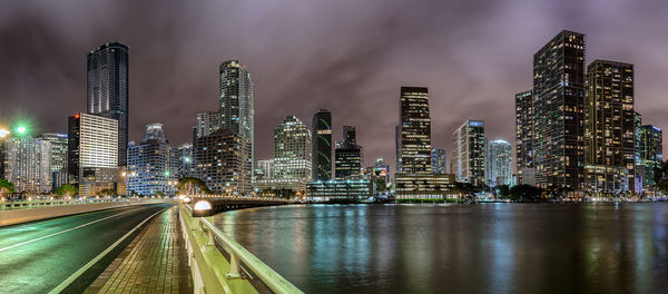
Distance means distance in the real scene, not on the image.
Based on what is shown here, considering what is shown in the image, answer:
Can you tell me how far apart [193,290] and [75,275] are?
397 centimetres

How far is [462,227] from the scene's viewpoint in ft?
243

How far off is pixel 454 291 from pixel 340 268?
8.74 metres

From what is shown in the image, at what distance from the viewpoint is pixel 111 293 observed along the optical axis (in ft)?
30.5

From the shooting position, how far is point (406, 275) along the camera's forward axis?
29.4 m

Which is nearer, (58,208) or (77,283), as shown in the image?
(77,283)

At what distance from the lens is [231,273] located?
237 inches

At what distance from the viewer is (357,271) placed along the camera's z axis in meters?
30.5

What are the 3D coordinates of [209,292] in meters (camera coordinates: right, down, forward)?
(-1.80, 2.11, 6.34)

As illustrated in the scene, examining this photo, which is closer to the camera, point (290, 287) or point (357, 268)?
point (290, 287)

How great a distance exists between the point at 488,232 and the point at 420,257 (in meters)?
32.2

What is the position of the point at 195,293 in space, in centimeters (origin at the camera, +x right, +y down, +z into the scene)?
(-277, 293, 873)

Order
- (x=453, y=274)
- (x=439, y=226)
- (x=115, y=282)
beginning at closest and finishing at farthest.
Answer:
1. (x=115, y=282)
2. (x=453, y=274)
3. (x=439, y=226)

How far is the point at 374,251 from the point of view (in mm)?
41781

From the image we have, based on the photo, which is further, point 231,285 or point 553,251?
point 553,251

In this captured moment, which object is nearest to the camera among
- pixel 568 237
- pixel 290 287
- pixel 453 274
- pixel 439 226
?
pixel 290 287

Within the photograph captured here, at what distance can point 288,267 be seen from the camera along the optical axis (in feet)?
102

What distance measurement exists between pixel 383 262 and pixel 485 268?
7717 millimetres

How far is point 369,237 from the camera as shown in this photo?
55375 millimetres

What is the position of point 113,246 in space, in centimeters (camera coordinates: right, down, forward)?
(-874, 394, 1728)

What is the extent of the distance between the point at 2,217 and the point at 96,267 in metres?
24.4

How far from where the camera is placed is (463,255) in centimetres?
4000

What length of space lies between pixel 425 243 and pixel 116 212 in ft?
115
